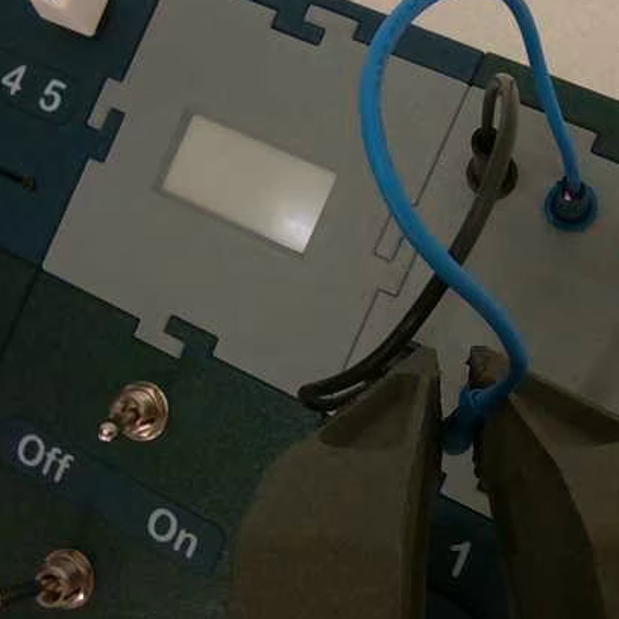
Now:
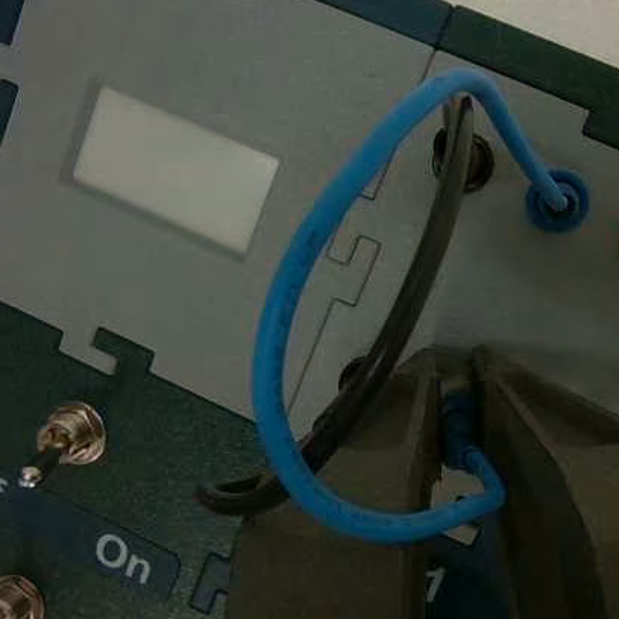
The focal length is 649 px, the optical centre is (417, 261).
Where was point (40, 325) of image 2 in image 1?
[120, 314]
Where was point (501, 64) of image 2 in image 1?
[523, 97]
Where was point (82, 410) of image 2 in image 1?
[150, 389]
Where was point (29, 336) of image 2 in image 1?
[110, 324]
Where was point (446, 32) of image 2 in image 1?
[478, 72]
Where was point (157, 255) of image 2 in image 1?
[228, 253]
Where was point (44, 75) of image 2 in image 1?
[148, 105]
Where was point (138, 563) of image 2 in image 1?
[186, 537]
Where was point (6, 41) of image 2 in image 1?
[120, 79]
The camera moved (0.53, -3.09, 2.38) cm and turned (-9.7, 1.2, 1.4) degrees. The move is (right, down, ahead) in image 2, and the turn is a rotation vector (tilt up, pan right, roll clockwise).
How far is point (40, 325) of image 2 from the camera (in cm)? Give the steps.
Same point in image 1: (120, 314)
Lens distortion: small
With the camera's turn undone = (120, 314) rotated by (9.7, -1.2, -1.4) degrees = (104, 211)
Disparity in y = 211 − 325 = -114 px
Pixels from centre = 211 − 261 = -50 px
Depth = (focal length × move down − pixels from centre × move ahead) / disparity = (649 × (-3.09) − (-50) × 2.38) / (-114) = (-2005.41 − (-119)) / (-114) = -1886.41 / (-114) = 16.5 cm
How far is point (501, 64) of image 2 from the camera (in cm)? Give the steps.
Same point in image 1: (523, 97)
Lens distortion: small
With the camera's turn undone = (523, 97) rotated by (9.7, -1.2, -1.4) degrees = (509, -28)
Disparity in y = -28 − 64 = -92 px
Pixels from centre = -28 − 261 = -289 px
Depth = (focal length × move down − pixels from centre × move ahead) / disparity = (649 × (-3.09) − (-289) × 2.38) / (-92) = (-2005.41 − (-687.82)) / (-92) = -1317.59 / (-92) = 14.3 cm
